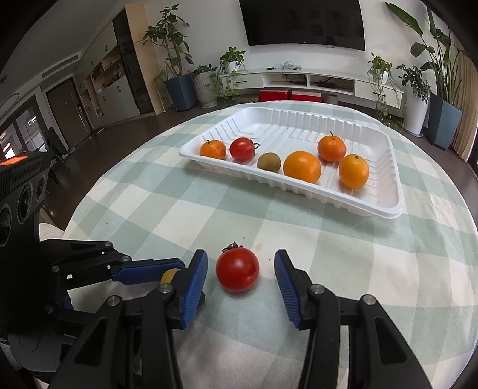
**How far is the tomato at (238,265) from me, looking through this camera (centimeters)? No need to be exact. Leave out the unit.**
11

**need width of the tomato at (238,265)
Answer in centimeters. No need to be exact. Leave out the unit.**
3

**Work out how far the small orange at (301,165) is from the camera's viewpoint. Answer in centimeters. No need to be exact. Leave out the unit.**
17

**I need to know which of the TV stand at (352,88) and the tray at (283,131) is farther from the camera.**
TV stand

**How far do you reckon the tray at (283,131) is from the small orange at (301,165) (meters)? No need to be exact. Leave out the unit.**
0.16

